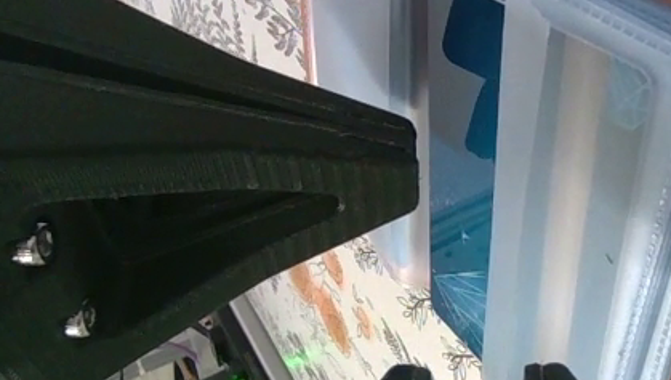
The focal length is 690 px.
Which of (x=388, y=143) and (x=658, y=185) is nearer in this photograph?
(x=658, y=185)

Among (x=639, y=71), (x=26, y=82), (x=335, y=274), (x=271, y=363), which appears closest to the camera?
(x=639, y=71)

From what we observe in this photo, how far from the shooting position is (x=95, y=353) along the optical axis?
0.14 m

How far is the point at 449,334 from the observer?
199 millimetres

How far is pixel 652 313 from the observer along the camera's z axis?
0.326 ft

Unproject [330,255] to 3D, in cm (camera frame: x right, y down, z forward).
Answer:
(-0.1, 2.6, 28.1)

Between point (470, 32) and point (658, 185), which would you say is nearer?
point (658, 185)

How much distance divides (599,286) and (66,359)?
9.4 centimetres

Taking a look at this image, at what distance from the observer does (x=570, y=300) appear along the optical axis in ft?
0.38

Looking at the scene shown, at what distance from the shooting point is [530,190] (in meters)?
0.12

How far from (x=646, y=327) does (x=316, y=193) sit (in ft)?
0.21

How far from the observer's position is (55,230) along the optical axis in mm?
121

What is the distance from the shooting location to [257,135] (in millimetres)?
117

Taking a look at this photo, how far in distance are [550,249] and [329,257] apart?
17.0 cm

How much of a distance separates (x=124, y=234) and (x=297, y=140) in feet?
0.15

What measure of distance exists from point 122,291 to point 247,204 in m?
0.03

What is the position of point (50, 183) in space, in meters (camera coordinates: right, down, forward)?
(-0.040, -0.001, 0.108)

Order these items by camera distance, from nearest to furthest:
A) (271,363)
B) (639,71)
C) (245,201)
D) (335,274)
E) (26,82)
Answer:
(639,71) → (26,82) → (245,201) → (335,274) → (271,363)

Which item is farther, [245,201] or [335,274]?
[335,274]

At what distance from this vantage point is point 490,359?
0.15 m

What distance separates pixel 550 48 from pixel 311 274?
0.23 meters

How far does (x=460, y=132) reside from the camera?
134 millimetres

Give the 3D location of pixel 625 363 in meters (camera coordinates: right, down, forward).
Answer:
(0.048, 0.029, 0.108)
